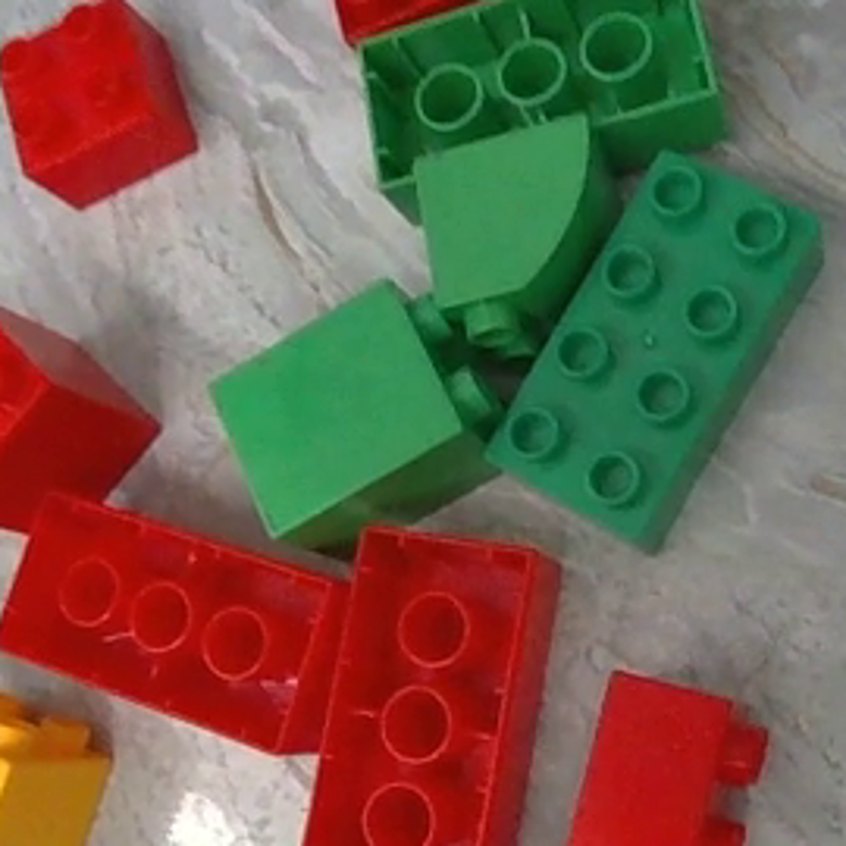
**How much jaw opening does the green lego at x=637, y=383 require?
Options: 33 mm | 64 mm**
33 mm

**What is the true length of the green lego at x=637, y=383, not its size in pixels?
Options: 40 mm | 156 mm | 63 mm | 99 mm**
63 mm

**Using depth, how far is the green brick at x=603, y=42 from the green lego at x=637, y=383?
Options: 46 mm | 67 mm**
67 mm

